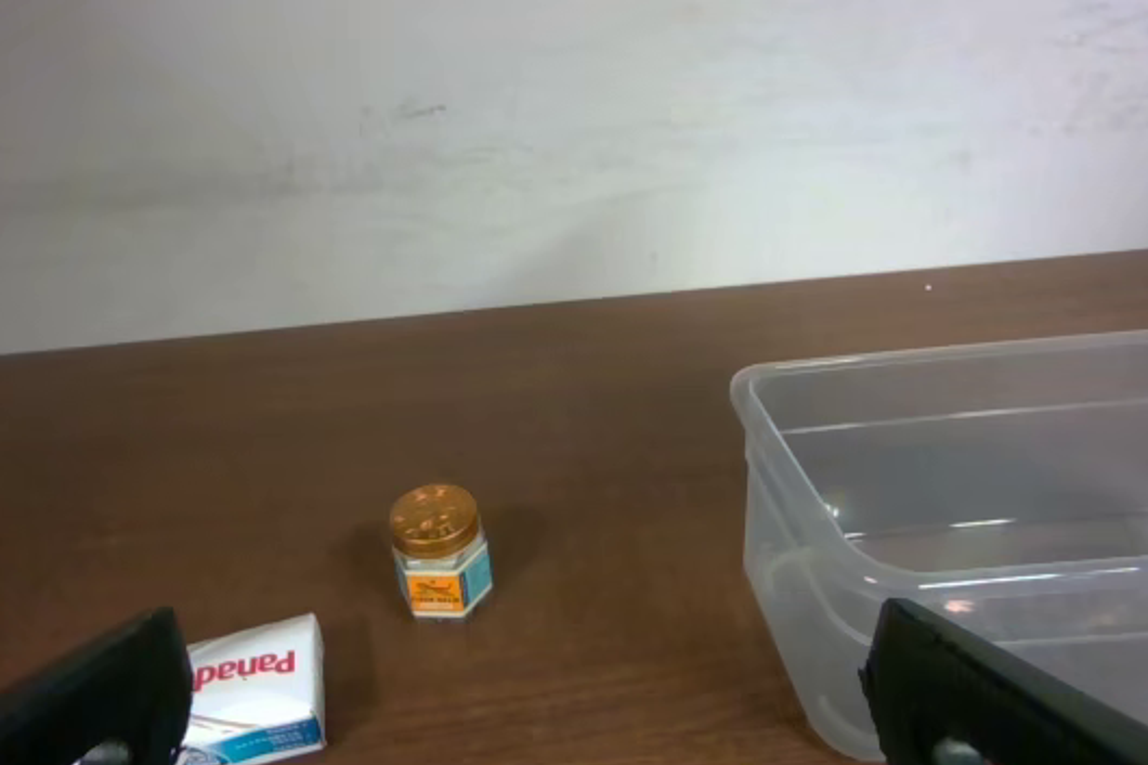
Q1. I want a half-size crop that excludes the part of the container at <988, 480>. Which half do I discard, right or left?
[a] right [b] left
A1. a

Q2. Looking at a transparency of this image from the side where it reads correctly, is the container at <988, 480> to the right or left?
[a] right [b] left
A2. a

